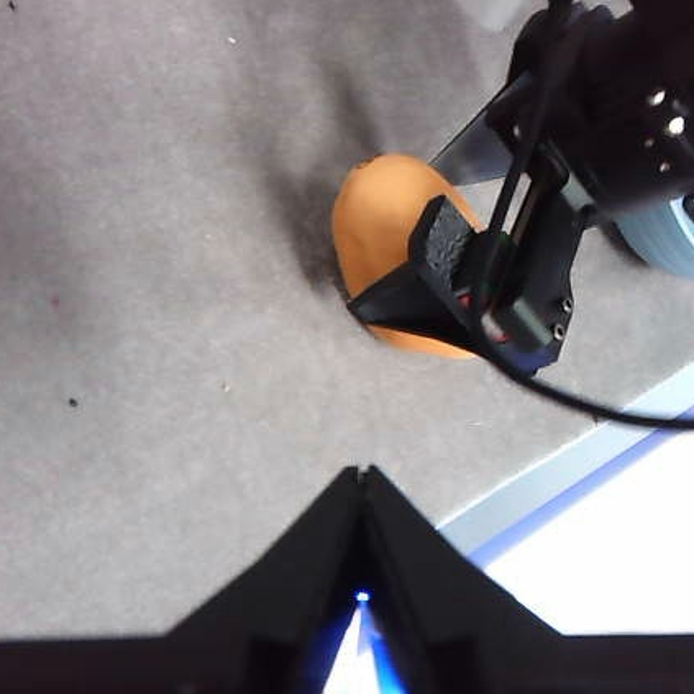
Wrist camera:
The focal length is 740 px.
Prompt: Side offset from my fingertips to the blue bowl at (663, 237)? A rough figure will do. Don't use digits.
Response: right by sixteen centimetres

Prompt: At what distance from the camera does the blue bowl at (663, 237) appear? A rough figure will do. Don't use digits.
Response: forty centimetres

